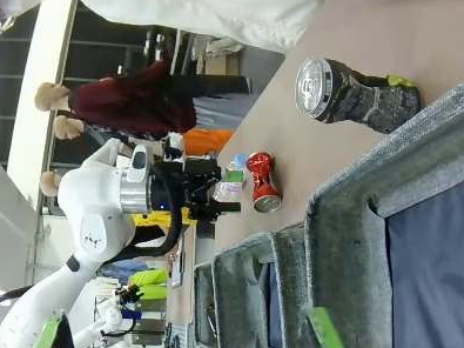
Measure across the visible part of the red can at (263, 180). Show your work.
Actual size ~ 12.0 cm
Opposite edges: (258, 152), (269, 212)
Size in pixels = sqrt((269 - 258)**2 + (212 - 152)**2) = 61 px
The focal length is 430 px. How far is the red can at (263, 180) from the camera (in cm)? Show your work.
Depth = focal length * actual size / size in pixels = 430 * 12.0 / 61 = 84.6 cm
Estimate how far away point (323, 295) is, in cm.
43.7
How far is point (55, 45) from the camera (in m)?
5.471
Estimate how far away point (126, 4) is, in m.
0.741
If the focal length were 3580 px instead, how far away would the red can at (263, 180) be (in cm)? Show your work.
Depth = focal length * actual size / size in pixels = 3580 * 12.0 / 61 = 704.3 cm
